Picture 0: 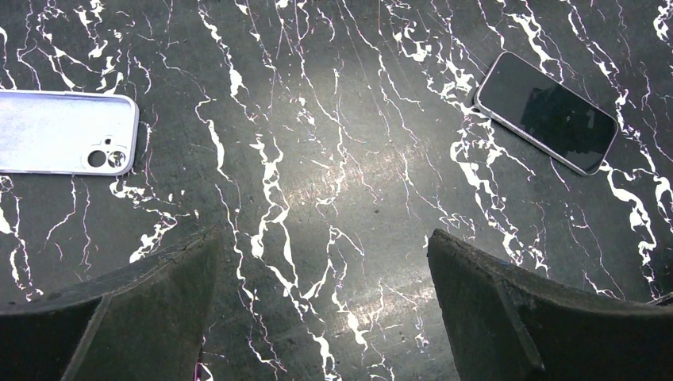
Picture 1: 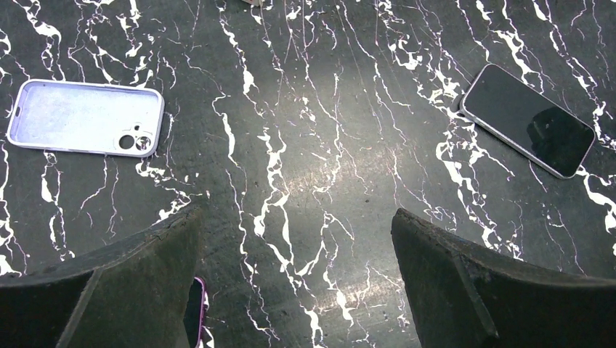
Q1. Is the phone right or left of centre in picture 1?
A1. right

